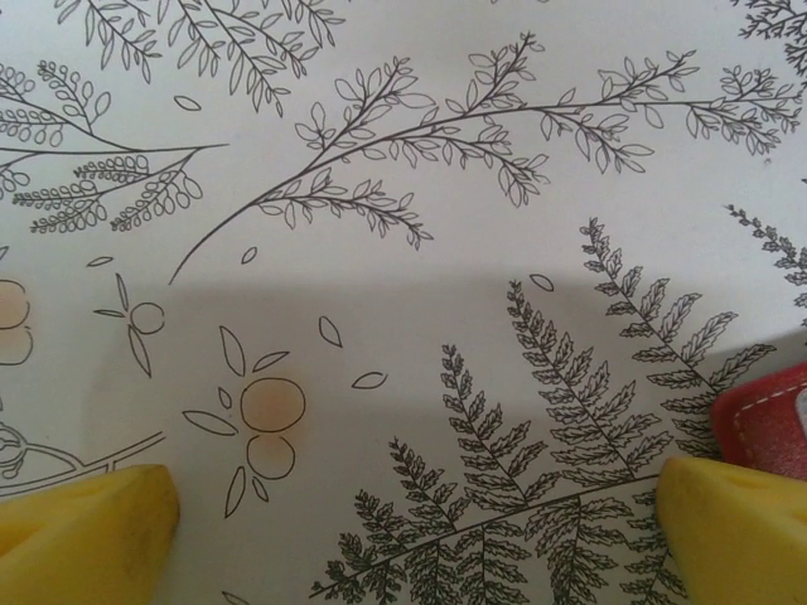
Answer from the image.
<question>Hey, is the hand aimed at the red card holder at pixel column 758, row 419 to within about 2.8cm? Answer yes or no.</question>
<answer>no</answer>
